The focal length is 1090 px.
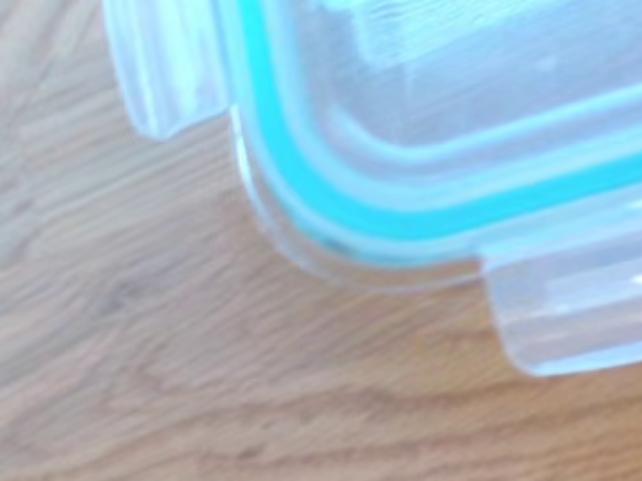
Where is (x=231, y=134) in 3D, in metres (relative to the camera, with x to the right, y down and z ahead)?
(-0.023, -0.028, 0.286)

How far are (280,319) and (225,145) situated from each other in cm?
4.8

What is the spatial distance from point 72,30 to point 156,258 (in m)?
0.070

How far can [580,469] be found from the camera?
25.2 cm

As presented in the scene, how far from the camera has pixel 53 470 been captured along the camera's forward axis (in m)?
0.282

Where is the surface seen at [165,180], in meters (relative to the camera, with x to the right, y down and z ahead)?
(-0.041, -0.016, 0.287)

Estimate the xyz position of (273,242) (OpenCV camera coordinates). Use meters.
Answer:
(-0.012, 0.000, 0.277)

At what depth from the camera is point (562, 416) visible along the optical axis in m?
0.254

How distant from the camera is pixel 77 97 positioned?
0.297 m

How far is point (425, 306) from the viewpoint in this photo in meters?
0.266

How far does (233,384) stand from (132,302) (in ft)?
0.115

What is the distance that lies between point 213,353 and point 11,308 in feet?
0.190

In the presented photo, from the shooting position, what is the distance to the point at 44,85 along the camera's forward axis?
300mm

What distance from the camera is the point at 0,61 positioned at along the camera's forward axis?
304 millimetres

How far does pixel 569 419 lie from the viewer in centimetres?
25.4

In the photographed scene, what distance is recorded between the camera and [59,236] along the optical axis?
29.2cm

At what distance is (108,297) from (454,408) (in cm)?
9.4

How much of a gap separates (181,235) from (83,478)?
67mm
